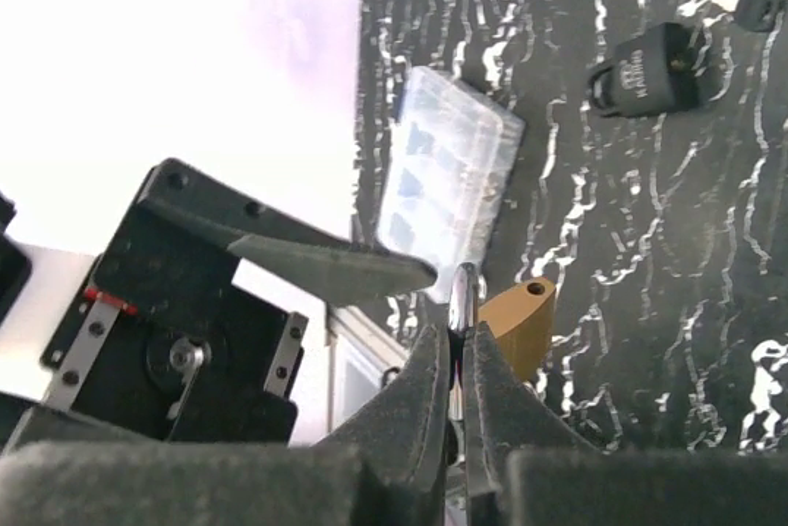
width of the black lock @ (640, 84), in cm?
approx. 5.3 cm
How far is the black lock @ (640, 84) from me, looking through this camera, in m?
approx. 0.432 m
